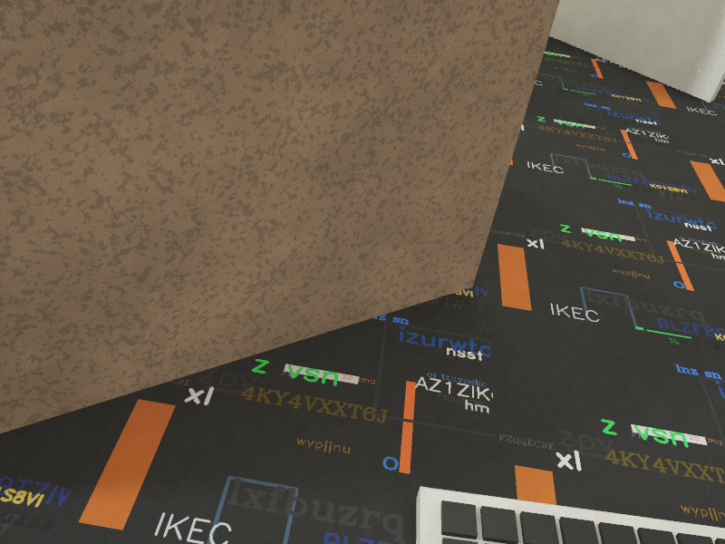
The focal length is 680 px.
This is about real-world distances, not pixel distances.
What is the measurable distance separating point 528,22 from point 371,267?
0.160m

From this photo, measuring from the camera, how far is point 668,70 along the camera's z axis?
0.826m

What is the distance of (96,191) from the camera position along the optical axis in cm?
28.6

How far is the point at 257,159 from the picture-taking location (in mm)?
318

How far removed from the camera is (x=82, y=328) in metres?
0.325

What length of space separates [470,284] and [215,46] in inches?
10.28

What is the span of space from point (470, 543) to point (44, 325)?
21.7cm

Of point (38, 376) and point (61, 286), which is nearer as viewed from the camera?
point (61, 286)

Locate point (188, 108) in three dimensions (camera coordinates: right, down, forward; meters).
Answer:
(-0.072, -0.068, 0.285)

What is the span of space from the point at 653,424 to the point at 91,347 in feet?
1.031

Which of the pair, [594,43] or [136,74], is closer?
[136,74]

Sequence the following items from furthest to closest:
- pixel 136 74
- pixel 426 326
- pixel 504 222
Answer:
pixel 504 222
pixel 426 326
pixel 136 74

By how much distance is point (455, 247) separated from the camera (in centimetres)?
43.9

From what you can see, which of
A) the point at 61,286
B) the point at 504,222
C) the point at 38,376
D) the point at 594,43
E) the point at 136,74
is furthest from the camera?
the point at 594,43

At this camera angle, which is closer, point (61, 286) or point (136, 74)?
point (136, 74)

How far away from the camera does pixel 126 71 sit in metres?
0.262

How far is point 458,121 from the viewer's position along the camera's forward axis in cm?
37.2

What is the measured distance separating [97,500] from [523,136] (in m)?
0.516

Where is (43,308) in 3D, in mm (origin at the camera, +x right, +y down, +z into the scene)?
(-143, 16, 307)

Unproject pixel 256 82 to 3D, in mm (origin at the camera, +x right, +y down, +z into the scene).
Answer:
(-45, -81, 294)

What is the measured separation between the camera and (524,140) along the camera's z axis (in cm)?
66.8

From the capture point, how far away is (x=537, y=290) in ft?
1.591

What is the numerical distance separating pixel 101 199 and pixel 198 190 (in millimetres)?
42
